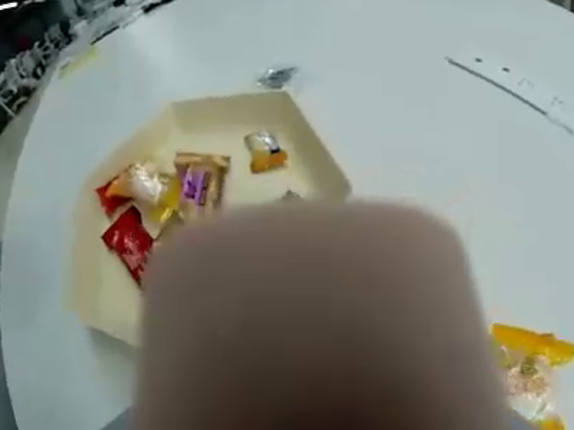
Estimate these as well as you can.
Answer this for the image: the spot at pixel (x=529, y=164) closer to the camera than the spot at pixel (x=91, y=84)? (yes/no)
yes
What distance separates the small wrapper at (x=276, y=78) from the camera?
0.271 m
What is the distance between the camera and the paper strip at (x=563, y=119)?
0.181 m
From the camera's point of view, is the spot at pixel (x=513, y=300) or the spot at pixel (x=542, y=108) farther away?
the spot at pixel (x=542, y=108)
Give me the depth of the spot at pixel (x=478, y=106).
0.212 m
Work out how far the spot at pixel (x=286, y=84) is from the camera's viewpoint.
0.269 m
